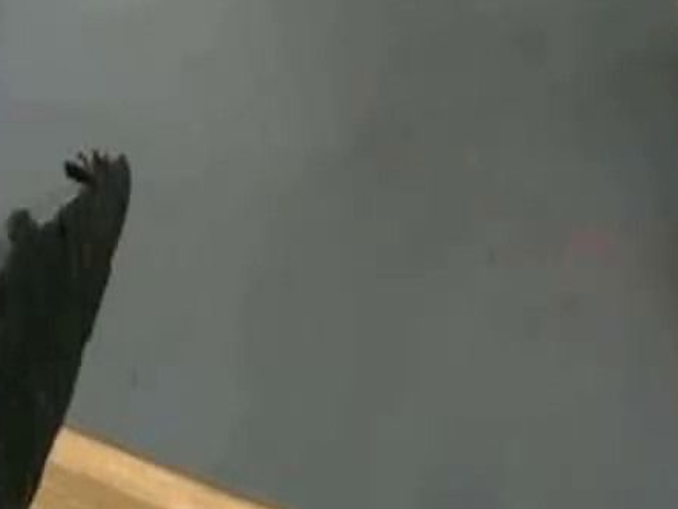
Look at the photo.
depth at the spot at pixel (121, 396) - 25.6 cm.
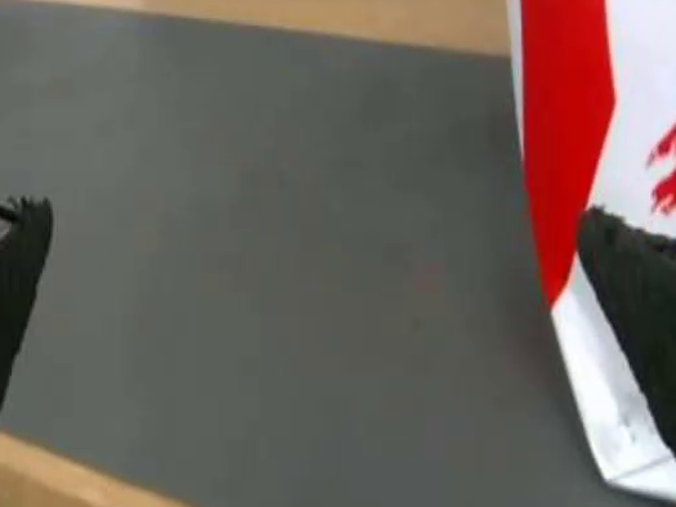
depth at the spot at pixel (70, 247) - 31.2 cm.
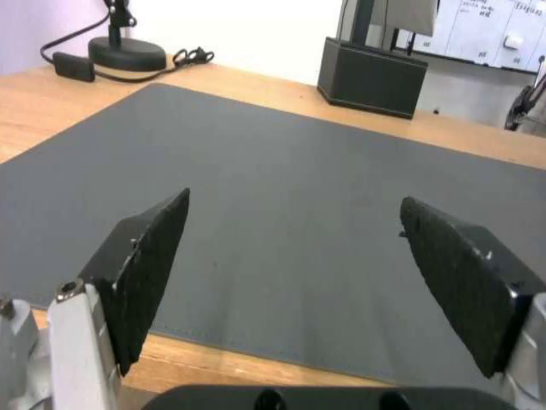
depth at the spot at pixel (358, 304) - 18.0 cm.
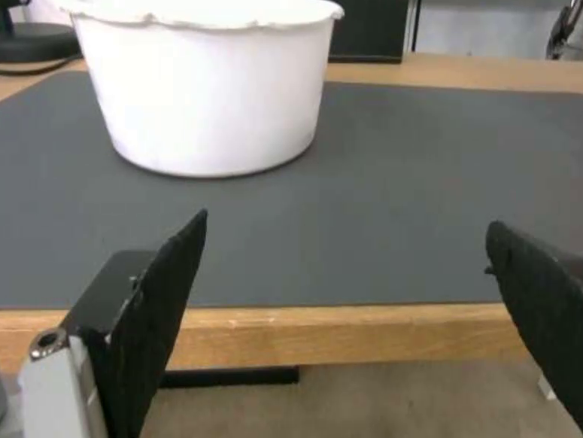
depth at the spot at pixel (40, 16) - 76.4 cm.
